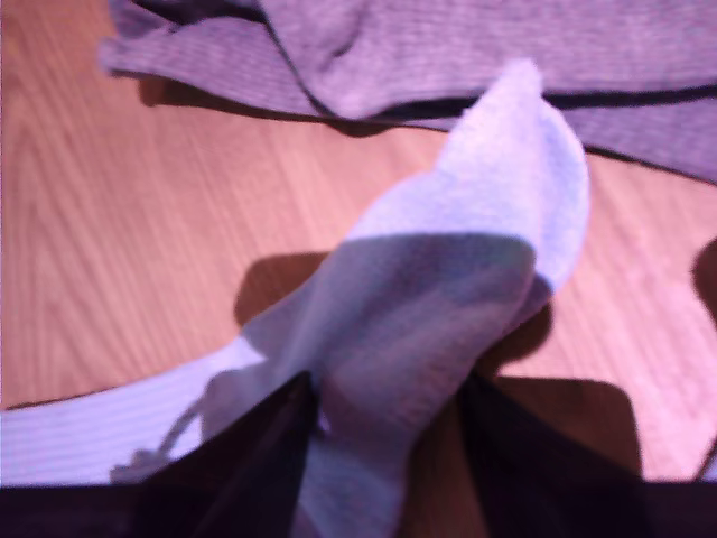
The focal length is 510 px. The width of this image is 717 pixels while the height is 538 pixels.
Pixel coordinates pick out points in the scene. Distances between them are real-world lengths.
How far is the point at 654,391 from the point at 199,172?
15.6cm

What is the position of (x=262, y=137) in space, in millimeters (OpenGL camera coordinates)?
(-35, 47, -174)

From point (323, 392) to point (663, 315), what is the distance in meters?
0.086

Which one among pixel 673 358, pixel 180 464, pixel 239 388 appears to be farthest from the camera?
pixel 239 388

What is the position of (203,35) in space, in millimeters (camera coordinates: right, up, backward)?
(-51, 75, -159)

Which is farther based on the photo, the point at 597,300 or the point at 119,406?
the point at 119,406

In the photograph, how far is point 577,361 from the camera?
0.129 metres

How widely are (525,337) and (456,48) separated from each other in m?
0.078

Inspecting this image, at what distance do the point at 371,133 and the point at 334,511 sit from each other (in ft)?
0.360

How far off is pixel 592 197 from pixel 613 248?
1.4 cm

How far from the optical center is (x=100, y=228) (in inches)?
7.70

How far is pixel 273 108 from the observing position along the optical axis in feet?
0.528

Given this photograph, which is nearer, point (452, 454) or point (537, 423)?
point (537, 423)

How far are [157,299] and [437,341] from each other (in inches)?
4.32

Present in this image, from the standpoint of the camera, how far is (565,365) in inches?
5.12

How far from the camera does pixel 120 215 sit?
193mm

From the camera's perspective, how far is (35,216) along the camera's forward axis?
0.687 feet

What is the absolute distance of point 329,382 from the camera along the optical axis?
0.130 m

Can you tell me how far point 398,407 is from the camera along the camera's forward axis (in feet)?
0.399

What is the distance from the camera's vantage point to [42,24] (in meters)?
0.226

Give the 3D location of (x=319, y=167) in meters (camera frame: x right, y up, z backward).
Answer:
(-0.015, 0.035, -0.164)

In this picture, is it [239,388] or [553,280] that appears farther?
[239,388]

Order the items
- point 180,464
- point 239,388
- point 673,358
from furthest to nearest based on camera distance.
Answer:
point 239,388 → point 673,358 → point 180,464
